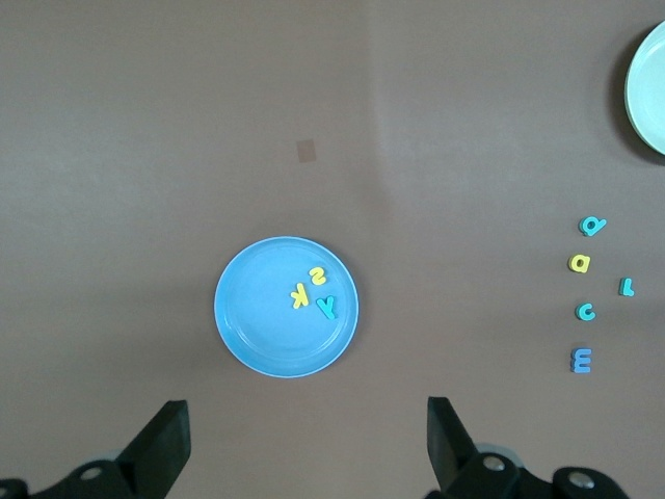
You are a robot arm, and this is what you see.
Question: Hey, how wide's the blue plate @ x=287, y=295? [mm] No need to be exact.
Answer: 198 mm

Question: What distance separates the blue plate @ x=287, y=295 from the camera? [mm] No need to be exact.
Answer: 569 mm

